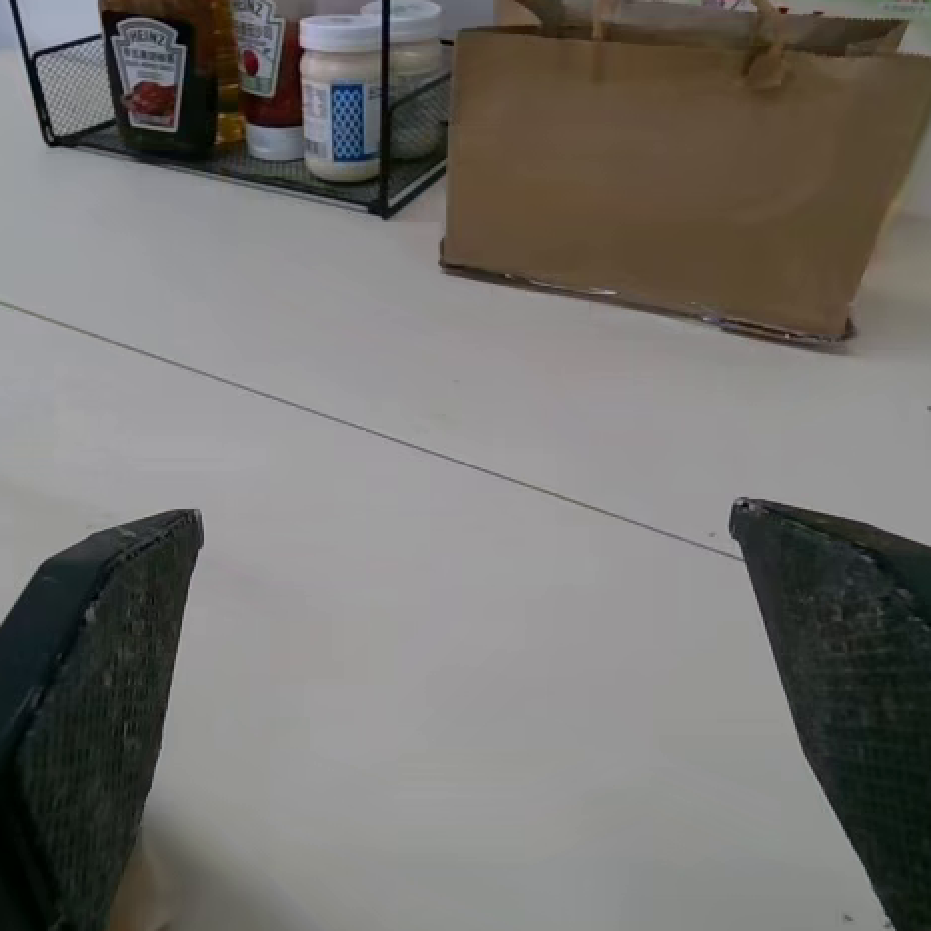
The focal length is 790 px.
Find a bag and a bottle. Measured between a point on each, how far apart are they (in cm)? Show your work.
Bag: at (688, 160), depth ≈ 38.0 cm
Bottle: at (154, 22), depth ≈ 51.6 cm
Difference in the image plane ≈ 33.2 cm
Depth difference = 51.6 − 38.0 = 13.6 cm
Straight-line distance = √(difference in the image plane² + depth difference²) = √(33.2² + 13.6²) = 35.9 cm
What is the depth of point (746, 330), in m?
0.408
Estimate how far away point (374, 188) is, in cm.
54.0
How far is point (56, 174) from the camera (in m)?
0.556
